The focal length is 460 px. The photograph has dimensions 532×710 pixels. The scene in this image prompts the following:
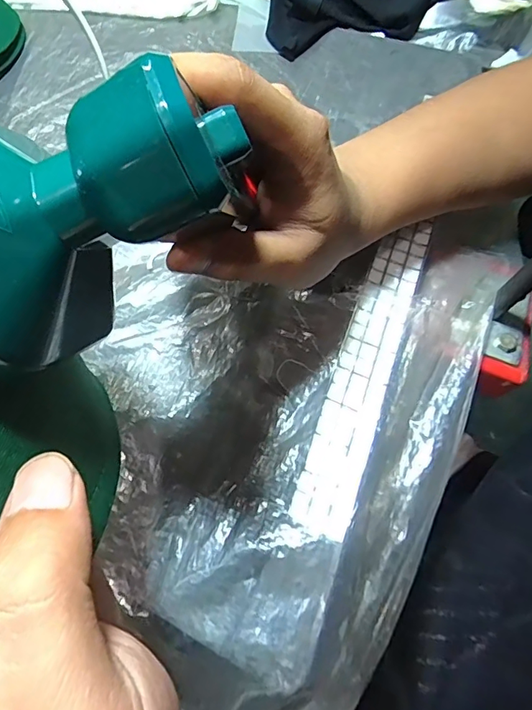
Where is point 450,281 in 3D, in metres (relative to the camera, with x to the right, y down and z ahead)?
(0.115, -0.051, 0.307)

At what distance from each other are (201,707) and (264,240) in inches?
8.10

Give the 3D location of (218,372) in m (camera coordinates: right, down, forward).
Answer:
(-0.029, 0.008, 0.271)

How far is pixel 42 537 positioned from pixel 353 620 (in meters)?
0.192

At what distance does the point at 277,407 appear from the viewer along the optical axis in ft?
0.885

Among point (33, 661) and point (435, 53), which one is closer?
point (33, 661)

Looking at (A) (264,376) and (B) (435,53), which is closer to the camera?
(A) (264,376)

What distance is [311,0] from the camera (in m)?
0.362

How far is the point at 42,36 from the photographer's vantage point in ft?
1.187

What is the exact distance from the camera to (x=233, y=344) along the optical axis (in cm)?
27.7

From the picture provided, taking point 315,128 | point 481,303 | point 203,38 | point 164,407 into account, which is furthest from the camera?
point 203,38

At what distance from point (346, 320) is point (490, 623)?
0.748ft

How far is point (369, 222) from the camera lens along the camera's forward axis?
0.779 ft

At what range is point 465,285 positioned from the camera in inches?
12.20

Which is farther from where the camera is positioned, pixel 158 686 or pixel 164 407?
pixel 164 407

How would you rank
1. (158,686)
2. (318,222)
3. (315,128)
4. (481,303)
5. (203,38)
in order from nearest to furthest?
(158,686) < (315,128) < (318,222) < (481,303) < (203,38)

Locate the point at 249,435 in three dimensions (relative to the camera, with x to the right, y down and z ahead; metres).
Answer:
(-0.011, 0.040, 0.263)

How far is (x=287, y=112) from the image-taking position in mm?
145

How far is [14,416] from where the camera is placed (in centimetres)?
12.1

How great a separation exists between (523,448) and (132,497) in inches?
10.61

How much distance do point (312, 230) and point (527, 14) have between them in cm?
39.4

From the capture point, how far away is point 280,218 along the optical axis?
0.604 feet

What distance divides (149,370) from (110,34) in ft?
1.084
